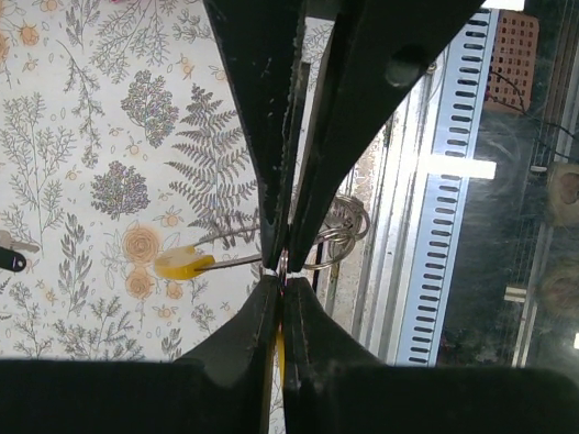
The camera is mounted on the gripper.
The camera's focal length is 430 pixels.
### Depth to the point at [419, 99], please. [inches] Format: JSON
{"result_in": 16.1}

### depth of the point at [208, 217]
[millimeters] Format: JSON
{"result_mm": 433}

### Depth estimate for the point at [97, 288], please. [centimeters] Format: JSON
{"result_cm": 44.7}

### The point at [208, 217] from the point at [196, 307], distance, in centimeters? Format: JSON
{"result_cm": 9.5}

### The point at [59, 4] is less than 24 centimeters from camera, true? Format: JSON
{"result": false}

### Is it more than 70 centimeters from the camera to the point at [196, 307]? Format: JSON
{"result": false}

